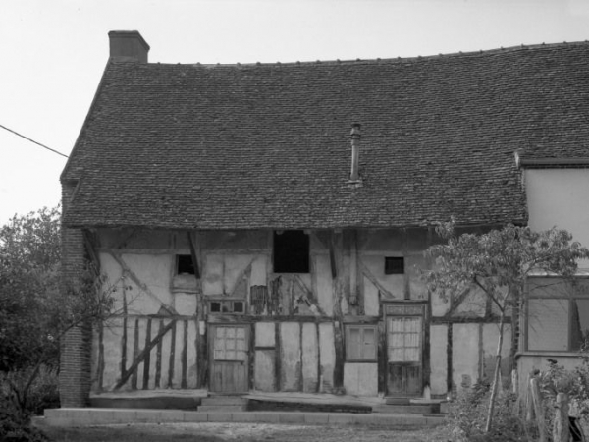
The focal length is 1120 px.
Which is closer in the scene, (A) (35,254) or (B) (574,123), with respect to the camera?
(B) (574,123)

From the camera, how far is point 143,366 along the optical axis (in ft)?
79.2

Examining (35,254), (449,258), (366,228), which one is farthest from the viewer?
(35,254)

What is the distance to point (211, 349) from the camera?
24.2 meters

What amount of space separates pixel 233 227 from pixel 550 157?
6.80 meters

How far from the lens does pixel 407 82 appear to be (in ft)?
89.8

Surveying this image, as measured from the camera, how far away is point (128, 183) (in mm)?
24964

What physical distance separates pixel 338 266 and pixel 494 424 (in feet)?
24.3

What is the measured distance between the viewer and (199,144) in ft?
85.7

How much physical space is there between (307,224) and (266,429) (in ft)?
16.2

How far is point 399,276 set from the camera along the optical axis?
23.7m

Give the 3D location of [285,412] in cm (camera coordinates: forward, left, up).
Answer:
(2302, 19, -394)

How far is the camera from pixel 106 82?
28025 mm

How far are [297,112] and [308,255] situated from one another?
4.31 metres

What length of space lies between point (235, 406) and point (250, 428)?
11.5 ft

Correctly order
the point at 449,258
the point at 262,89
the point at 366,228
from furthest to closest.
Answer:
the point at 262,89, the point at 366,228, the point at 449,258

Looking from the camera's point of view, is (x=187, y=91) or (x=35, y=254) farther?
(x=35, y=254)

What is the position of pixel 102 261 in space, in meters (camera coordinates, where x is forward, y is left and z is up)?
(24.46, 4.21, -0.89)

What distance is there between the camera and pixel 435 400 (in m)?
23.3

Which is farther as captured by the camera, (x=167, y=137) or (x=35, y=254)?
(x=35, y=254)

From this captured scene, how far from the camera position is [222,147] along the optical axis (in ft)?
85.3

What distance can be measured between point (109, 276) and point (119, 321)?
39.7 inches

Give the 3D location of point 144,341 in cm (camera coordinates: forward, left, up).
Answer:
(2420, 325, -261)
